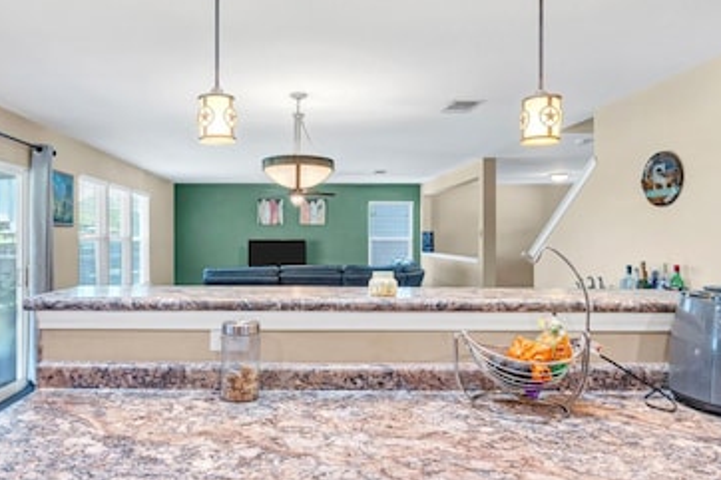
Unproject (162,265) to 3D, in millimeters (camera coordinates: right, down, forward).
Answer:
(-3342, 434, 8951)

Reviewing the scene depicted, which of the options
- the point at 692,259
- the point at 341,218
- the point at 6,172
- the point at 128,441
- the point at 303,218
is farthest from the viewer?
the point at 341,218

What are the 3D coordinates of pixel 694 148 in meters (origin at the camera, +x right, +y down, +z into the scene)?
(1.88, -0.52, 3.44)

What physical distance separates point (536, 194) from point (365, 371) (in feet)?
30.9

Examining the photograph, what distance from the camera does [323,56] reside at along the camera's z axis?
10.2 ft

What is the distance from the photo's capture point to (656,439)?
1445 mm

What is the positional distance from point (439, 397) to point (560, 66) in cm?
245

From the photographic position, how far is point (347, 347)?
1.78m

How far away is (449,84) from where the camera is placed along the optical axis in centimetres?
381

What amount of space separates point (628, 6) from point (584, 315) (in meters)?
1.54

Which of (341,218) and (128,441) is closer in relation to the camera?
(128,441)

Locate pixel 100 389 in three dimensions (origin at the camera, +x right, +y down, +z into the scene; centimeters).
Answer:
(-81, 47, 164)

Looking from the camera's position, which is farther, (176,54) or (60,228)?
(60,228)

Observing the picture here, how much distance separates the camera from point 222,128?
6.68 feet

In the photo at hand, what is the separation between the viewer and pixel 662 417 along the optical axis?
63.8 inches

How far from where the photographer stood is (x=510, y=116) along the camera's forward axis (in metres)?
4.80

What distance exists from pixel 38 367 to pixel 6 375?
3604 mm

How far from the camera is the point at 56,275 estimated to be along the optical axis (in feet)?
16.8

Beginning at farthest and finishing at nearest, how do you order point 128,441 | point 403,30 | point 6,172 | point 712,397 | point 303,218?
point 303,218
point 6,172
point 403,30
point 712,397
point 128,441

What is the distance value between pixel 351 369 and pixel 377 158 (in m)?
5.44

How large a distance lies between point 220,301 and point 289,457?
64cm

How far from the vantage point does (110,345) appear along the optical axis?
5.53 ft

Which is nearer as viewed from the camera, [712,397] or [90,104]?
[712,397]
